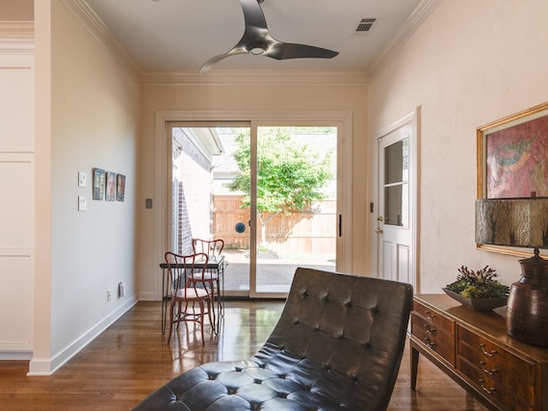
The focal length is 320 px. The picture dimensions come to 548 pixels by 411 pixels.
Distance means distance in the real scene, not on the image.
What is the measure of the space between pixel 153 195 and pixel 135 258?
0.84 metres

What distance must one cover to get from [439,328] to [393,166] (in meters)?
2.12

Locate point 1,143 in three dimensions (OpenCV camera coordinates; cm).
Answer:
(-212, -48, 254)

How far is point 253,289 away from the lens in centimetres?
430

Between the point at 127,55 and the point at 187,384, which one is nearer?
the point at 187,384

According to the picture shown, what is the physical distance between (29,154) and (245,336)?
238 cm

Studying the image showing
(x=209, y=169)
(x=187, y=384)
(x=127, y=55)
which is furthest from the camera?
(x=209, y=169)

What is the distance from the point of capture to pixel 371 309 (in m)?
1.60

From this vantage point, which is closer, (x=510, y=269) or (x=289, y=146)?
(x=510, y=269)

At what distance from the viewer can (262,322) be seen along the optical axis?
3431 millimetres

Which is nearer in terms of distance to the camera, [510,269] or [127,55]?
[510,269]

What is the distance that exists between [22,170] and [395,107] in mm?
3459

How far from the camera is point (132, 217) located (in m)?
4.06

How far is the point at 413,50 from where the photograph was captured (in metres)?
3.00

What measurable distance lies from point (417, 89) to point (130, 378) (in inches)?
132

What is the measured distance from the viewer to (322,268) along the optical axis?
435 cm

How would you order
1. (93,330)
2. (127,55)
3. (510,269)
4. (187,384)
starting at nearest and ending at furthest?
(187,384), (510,269), (93,330), (127,55)

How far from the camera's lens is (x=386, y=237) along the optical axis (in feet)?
11.9

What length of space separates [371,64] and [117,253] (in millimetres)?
3747

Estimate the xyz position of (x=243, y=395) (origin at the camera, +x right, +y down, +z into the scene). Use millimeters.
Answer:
(-130, 807, 1362)

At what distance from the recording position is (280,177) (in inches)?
170

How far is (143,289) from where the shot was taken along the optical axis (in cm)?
427

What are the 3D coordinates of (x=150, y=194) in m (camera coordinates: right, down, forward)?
(-1.64, -0.14, 4.29)
